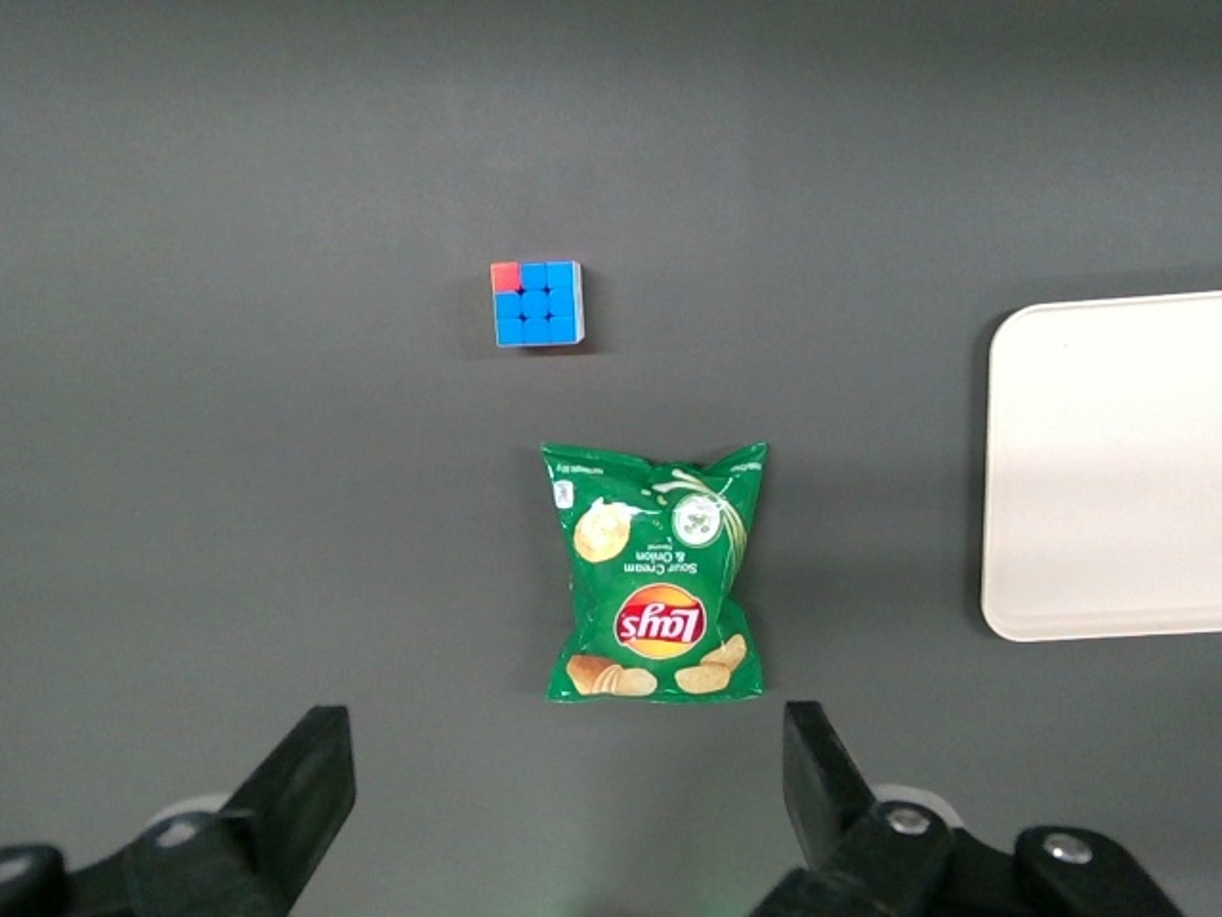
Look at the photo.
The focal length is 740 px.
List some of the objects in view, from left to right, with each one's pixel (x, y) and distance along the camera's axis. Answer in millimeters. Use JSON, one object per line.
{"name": "blue puzzle cube", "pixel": [535, 304], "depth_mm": 497}
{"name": "green chip bag", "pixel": [657, 551], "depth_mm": 531}
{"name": "white tray", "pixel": [1102, 512], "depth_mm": 567}

